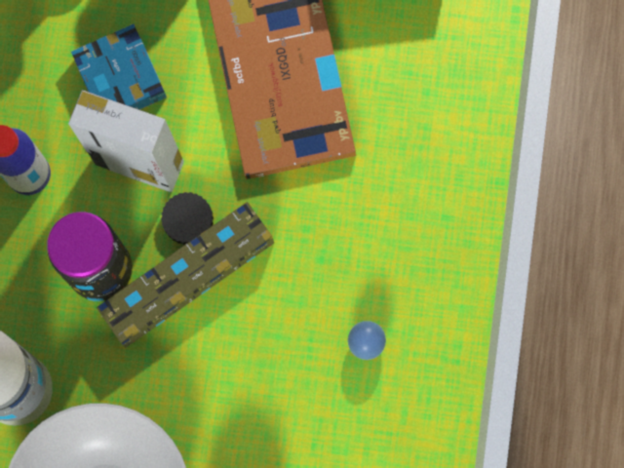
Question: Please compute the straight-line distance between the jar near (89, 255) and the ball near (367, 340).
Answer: Roughly 0.30 metres

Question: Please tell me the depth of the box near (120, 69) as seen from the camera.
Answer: Roughly 2.07 metres

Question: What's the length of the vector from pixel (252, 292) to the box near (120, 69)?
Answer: Roughly 0.28 metres

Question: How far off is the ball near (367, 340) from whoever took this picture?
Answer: Roughly 1.98 metres

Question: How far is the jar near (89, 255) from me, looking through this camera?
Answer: Roughly 1.92 metres

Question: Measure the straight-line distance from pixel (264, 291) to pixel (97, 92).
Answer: Roughly 0.28 metres

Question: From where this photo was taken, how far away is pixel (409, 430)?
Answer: Roughly 2.00 metres

